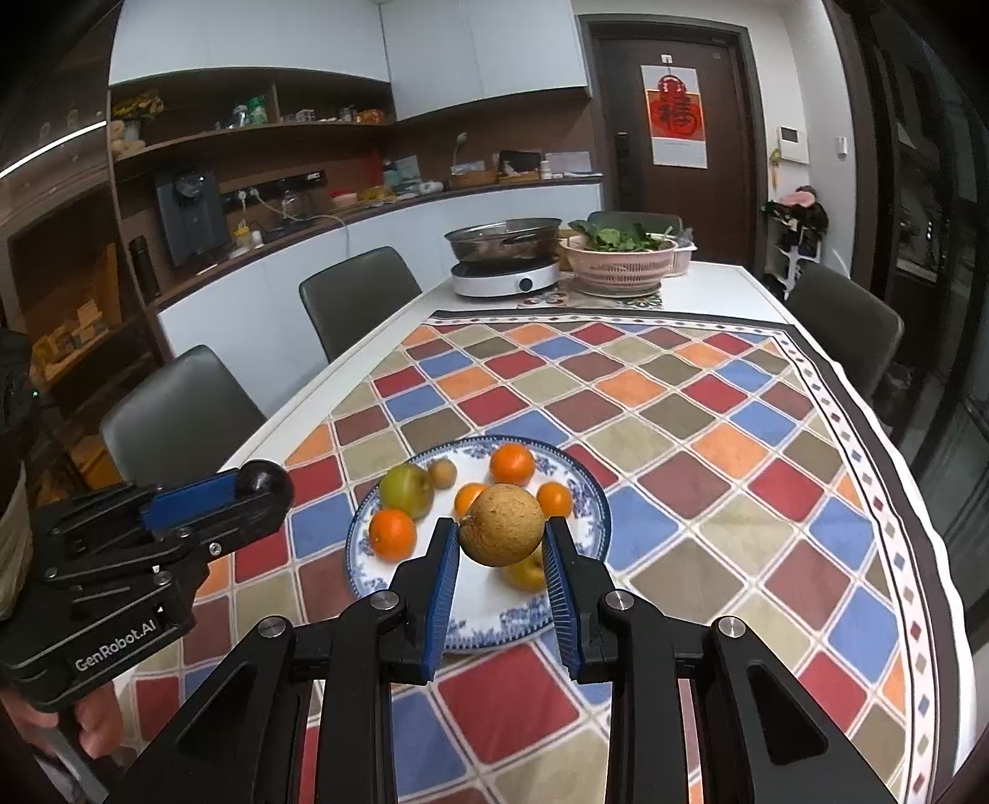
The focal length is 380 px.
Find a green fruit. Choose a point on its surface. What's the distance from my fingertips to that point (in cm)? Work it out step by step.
Where the fingertips would meet: pixel (503, 531), depth: about 12.9 cm
Green fruit: pixel (407, 487), depth: about 30.2 cm
Ahead = object depth - fingertip depth = 30.2 - 12.9 = 17.3 cm
Right of the fingertips: about -7.7 cm
Down from the fingertips: about 1.3 cm
Straight-line distance = sqrt(ahead^2 + right^2 + down^2) = sqrt(17.3^2 + (-7.7)^2 + 1.3^2) = 19.0 cm
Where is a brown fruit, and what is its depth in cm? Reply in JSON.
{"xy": [502, 526], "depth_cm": 11.0}
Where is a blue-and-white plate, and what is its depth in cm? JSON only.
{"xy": [492, 615], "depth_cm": 23.5}
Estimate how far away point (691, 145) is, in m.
1.53
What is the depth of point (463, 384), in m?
0.51
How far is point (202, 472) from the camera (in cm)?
64.6
